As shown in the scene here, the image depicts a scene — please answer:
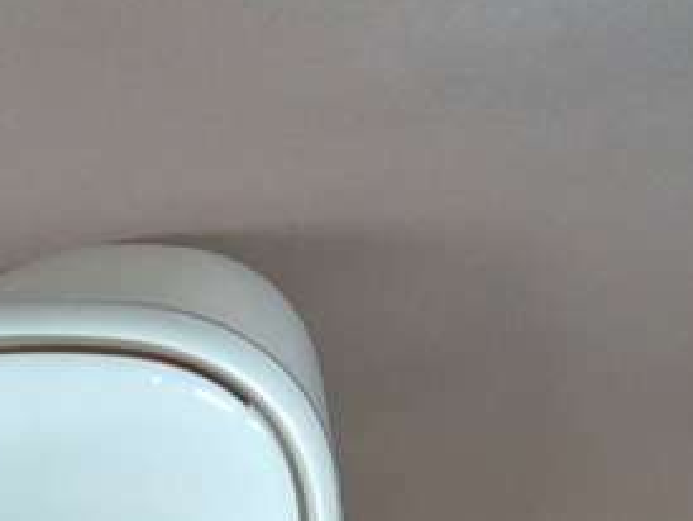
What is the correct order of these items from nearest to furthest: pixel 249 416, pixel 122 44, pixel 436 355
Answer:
1. pixel 249 416
2. pixel 122 44
3. pixel 436 355

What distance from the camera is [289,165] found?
0.344 meters

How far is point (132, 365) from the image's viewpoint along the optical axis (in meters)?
0.213

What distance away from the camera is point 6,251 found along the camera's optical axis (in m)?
0.345

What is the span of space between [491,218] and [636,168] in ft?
0.170

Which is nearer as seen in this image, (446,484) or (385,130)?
(385,130)

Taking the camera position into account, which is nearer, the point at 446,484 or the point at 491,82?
the point at 491,82

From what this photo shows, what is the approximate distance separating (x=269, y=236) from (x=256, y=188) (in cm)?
1.7

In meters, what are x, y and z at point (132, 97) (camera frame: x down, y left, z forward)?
(-0.055, 0.073, 0.338)

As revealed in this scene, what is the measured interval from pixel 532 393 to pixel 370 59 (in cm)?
13.2

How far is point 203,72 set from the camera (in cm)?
33.7

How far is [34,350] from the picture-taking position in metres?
0.214

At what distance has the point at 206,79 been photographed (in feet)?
1.109

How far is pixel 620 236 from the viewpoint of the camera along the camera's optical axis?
352 millimetres

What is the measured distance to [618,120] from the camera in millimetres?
345

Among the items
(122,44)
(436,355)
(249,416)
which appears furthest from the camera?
(436,355)

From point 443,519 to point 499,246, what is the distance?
10.6 cm

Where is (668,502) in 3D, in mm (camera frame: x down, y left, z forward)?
(92, -123, 370)

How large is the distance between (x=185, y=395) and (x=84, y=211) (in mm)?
149

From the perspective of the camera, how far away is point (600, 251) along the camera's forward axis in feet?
1.157

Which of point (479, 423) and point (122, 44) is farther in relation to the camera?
point (479, 423)

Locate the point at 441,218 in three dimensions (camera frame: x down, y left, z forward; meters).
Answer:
(-0.014, -0.033, 0.349)

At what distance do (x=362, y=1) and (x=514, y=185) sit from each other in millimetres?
80
